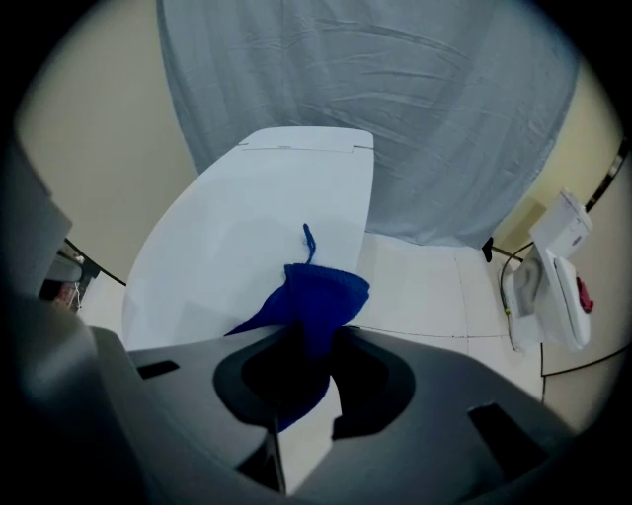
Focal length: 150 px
nearer of the surface at x=395, y=146 and the cloth at pixel x=318, y=294 - the cloth at pixel x=318, y=294
extra camera distance the surface at x=410, y=306 compared to the surface at x=353, y=179 - 13.6 inches
nearer item, the surface at x=385, y=244 vs the surface at x=329, y=279 - the surface at x=329, y=279
